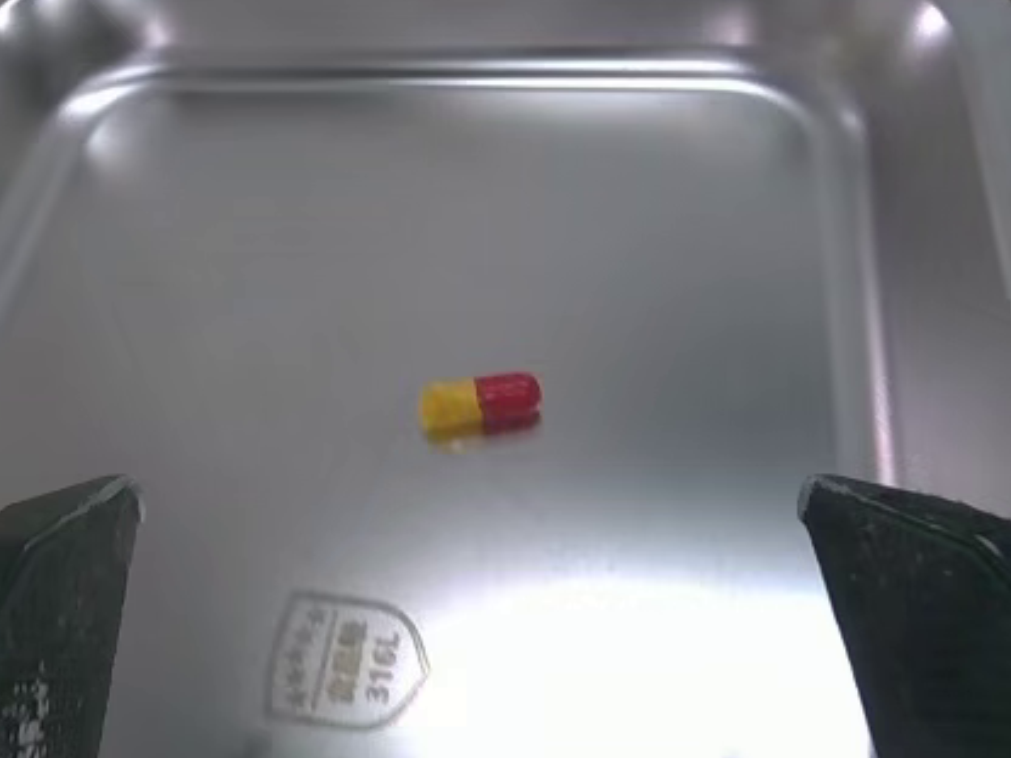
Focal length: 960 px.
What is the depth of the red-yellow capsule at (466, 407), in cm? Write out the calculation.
Real span ≈ 2.0 cm
Edge pixels: (422, 413), (540, 398)
Span in pixels = √((540 − 422)² + (413 − 398)²) = 119 px
Depth = focal length × real span ÷ span in pixels = 960 × 2.0 ÷ 119 = 16.1 cm
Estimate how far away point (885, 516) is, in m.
0.09
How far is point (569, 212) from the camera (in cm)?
18.2
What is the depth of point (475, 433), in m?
0.16
